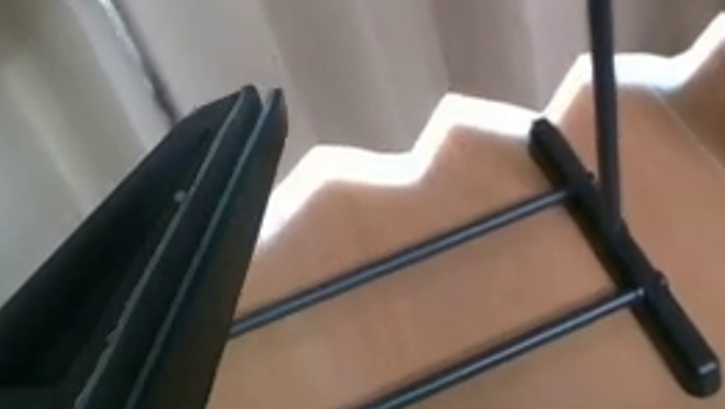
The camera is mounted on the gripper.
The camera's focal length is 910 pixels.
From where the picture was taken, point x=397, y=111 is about 41.7 inches away.
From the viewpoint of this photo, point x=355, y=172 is 44.9 inches away.
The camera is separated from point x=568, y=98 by 44.9 inches.
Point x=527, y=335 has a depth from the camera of 35.9 inches.
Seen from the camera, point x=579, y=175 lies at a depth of 40.2 inches.
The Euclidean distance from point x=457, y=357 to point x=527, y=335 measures 3.0 inches.
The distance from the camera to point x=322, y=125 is 42.6 inches.
